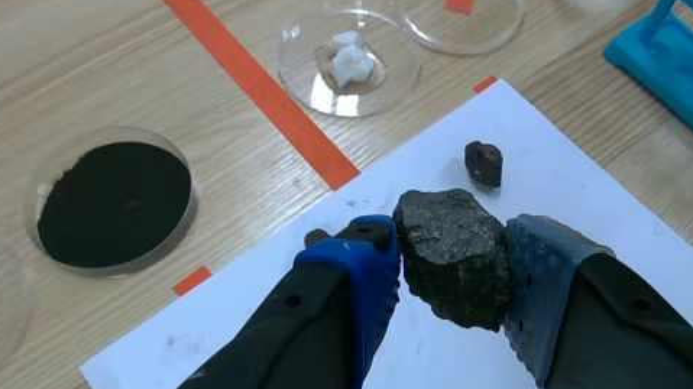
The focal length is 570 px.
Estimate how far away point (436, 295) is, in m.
0.145
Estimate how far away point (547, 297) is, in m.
0.125
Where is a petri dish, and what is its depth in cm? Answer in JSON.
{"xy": [459, 3], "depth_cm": 40.1}
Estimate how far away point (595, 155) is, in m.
0.354
